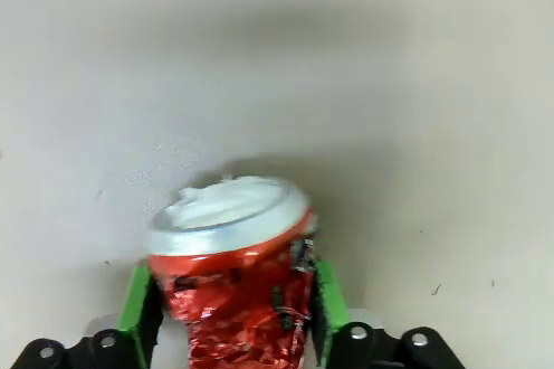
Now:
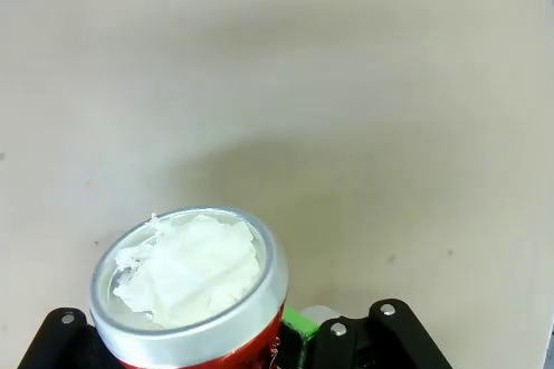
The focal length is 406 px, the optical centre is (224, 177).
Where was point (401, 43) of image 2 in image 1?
[462, 56]
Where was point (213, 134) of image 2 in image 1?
[251, 147]
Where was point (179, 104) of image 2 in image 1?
[212, 109]
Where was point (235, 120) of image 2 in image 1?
[277, 131]
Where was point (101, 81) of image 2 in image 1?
[120, 75]
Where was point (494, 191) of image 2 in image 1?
[539, 223]
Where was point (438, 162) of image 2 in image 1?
[490, 190]
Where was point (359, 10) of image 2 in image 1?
[420, 16]
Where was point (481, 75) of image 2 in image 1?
[538, 98]
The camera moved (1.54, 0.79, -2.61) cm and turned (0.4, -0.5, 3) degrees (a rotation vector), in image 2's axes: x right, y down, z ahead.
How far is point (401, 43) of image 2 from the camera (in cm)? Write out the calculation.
Match in image 1: (462, 56)
Lens distortion: too large to triangulate
Depth ≈ 16.9 cm
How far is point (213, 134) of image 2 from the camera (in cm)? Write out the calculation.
Match in image 1: (251, 147)
Lens distortion: small
Without the rotation = (251, 147) rotated by (-0.4, 0.5, -3) degrees = (253, 148)
Parallax in x = 253 - 213 = 40 px
Pixels from centre = 253 - 224 = 29 px
Depth = (focal length · move right - pixels from centre · move ahead) / parallax = (406 · 1.54 - 29 · (-2.61)) / 40 = (625.24 - (-75.69)) / 40 = 700.93 / 40 = 17.5 cm
